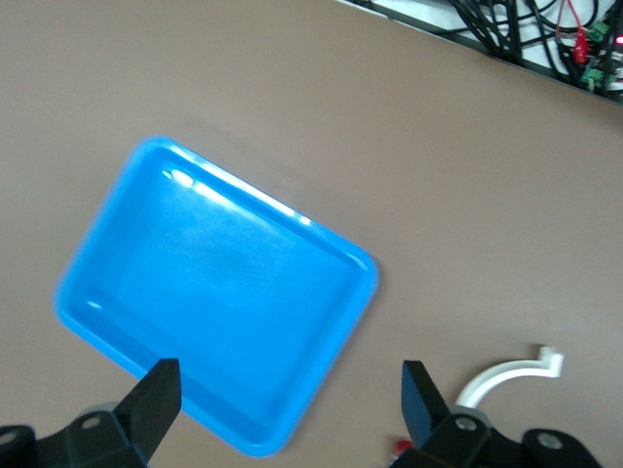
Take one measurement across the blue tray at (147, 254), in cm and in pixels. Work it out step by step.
Actual span: about 33.1 cm
Opposite edges: (92, 226), (330, 367)
Apparent span = sqrt((330 - 92)^2 + (367 - 226)^2) = 277 px
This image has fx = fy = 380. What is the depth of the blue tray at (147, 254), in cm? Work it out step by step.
Depth = focal length * actual span / apparent span = 380 * 33.1 / 277 = 45.4 cm
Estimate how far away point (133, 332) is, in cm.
47.3
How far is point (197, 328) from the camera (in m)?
0.463
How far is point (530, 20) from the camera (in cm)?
41.4
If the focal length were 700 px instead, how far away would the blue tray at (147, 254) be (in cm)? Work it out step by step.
Depth = focal length * actual span / apparent span = 700 * 33.1 / 277 = 83.6 cm
